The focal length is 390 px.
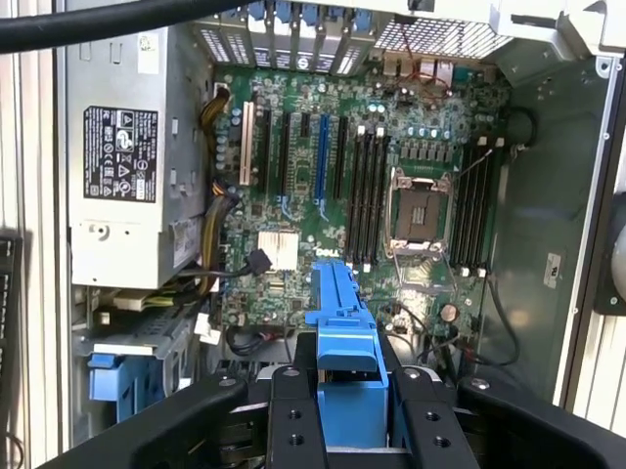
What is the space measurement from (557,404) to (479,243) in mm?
185

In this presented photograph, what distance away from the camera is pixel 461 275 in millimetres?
444

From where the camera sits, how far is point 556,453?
83 millimetres

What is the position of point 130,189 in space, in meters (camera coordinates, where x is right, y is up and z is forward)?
(-0.130, 0.035, 0.273)

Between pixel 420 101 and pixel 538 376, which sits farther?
pixel 420 101

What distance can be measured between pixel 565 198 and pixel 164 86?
335 millimetres

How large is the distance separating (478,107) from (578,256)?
20.6 cm

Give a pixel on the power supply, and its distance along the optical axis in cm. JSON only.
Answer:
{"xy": [117, 176], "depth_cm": 27.2}

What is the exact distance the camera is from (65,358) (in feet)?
0.94

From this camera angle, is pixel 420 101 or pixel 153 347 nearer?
pixel 153 347

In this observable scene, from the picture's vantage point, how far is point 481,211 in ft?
1.46

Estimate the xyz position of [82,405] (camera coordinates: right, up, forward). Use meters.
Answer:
(-0.193, -0.140, 0.319)

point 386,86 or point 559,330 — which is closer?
point 559,330

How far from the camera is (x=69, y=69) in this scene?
0.26m

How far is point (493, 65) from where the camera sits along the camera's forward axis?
0.40m

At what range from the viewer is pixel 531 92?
388 millimetres

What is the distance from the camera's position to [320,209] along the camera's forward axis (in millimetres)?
432

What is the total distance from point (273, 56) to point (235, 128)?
8.4 centimetres
